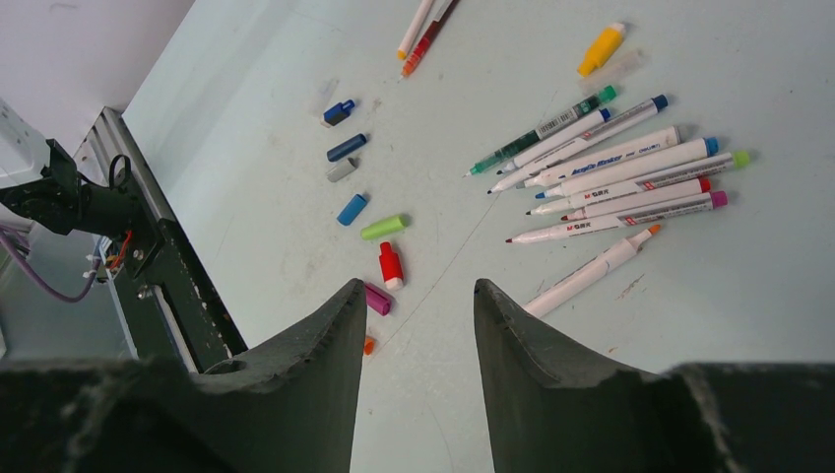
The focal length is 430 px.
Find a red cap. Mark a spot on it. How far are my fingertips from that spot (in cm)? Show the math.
Where the fingertips would meet: at (418, 288), depth ≈ 14.9 cm
Red cap: at (390, 264), depth ≈ 34.5 cm
Forward = object depth - fingertip depth = 34.5 - 14.9 = 19.6 cm
Right of the fingertips ≈ -2.4 cm
Down from the fingertips ≈ 0.5 cm
Total distance = sqrt(forward^2 + right^2 + down^2) = sqrt(19.6^2 + (-2.4)^2 + 0.5^2) = 19.8 cm
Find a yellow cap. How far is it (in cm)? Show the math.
Position in the image: (602, 49)
Edges: (580, 75), (623, 24)
Apparent span = sqrt((623 - 580)^2 + (75 - 24)^2) = 67 px
Physical span ≈ 4.5 cm
Distance from the camera = focal length * physical span / apparent span = 430 * 4.5 / 67 = 28.9 cm
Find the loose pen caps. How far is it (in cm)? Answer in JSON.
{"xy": [383, 228], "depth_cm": 36.0}
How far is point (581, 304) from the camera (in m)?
0.274
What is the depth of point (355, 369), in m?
0.127
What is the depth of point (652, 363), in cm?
24.6
